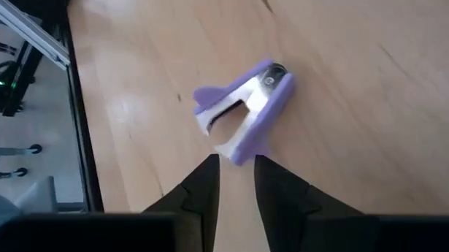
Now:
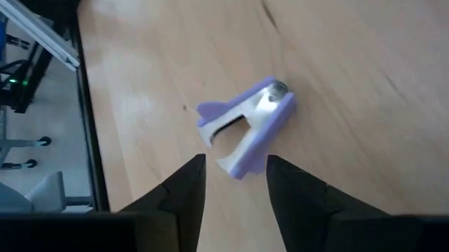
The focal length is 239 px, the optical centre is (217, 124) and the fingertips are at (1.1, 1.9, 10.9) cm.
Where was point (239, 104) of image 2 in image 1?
[236, 89]
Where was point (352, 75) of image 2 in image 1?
[351, 54]
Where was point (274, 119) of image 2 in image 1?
[274, 102]
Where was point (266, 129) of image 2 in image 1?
[266, 113]
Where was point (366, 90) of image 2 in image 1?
[366, 69]
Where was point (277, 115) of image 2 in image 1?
[277, 98]
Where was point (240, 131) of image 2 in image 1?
[238, 117]
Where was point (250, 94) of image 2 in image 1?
[248, 78]
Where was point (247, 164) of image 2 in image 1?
[248, 150]
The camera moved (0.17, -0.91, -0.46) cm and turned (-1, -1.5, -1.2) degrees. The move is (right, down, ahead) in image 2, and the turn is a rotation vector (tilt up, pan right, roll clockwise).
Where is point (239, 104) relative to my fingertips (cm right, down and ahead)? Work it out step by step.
In image 1: (236, 89)
Lens distortion: small
Corrected for the turn = (236, 89) rotated by (1, 1.5, 1.2) degrees = (243, 85)
Parallax in y = 85 − 104 = -19 px
Pixels from centre = 85 − 124 = -39 px
Depth = (focal length × move down − pixels from centre × move ahead) ÷ parallax = (239 × (-0.91) − (-39) × (-0.46)) ÷ (-19) = (-217.49 − 17.94) ÷ (-19) = -235.43 ÷ (-19) = 12.4 cm
Right of the camera = (x − centre x) × depth ÷ focal length = (239 − 217) × 12.4 ÷ 239 = 1.1 cm
Down from the camera = (y − centre y) × depth ÷ focal length = (104 − 124) × 12.4 ÷ 239 = -1.0 cm
From the fingertips = (right, down, depth) − fingertips = (1.1, -1.0, 12.4) − (1.1, 1.9, 10.9) = (0.0, -2.9, 1.5) cm
Would the fingertips close on that exact spot? no
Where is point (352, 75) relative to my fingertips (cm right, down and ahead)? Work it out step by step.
In image 1: (351, 54)
Lens distortion: small
Corrected for the turn = (351, 54) rotated by (1, 1.5, 1.2) degrees = (362, 51)
Parallax in y = 51 − 75 = -24 px
Pixels from centre = 51 − 124 = -73 px
Depth = (focal length × move down − pixels from centre × move ahead) ÷ parallax = (239 × (-0.91) − (-73) × (-0.46)) ÷ (-24) = (-217.49 − 33.58) ÷ (-24) = -251.07 ÷ (-24) = 10.5 cm
Right of the camera = (x − centre x) × depth ÷ focal length = (352 − 217) × 10.5 ÷ 239 = 5.9 cm
Down from the camera = (y − centre y) × depth ÷ focal length = (75 − 124) × 10.5 ÷ 239 = -2.2 cm
From the fingertips = (right, down, depth) − fingertips = (5.9, -2.2, 10.5) − (1.1, 1.9, 10.9) = (4.8, -4.1, -0.4) cm
Would the fingertips close on that exact spot? no
